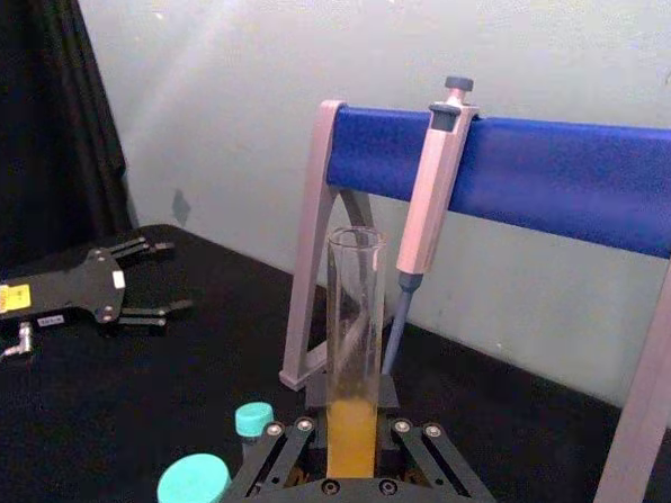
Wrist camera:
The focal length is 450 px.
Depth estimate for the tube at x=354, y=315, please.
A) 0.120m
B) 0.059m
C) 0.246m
A

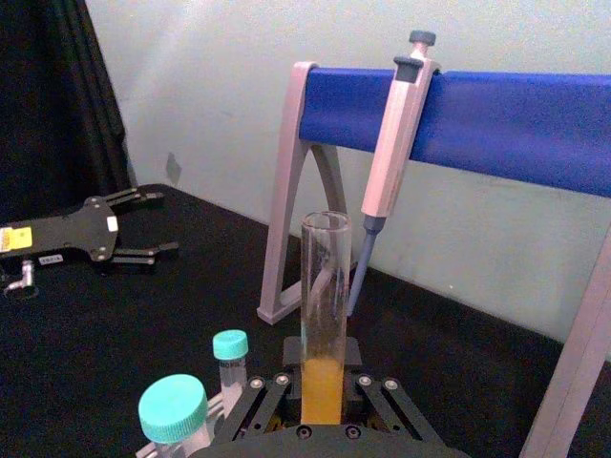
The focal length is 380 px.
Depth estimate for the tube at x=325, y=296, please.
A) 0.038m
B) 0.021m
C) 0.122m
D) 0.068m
C

